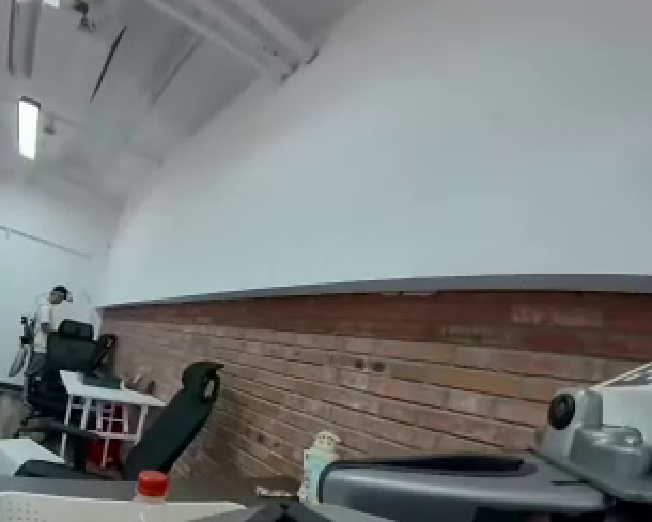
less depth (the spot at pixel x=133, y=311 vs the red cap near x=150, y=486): red cap near x=150, y=486
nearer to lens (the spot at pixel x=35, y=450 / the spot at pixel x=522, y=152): spot at pixel x=522, y=152
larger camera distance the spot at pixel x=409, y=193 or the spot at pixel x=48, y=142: spot at pixel x=48, y=142
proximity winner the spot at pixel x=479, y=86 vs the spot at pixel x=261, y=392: spot at pixel x=479, y=86
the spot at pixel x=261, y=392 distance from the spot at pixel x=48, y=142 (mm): 4468
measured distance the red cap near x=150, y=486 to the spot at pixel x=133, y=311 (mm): 3183
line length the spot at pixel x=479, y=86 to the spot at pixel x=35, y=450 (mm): 2859
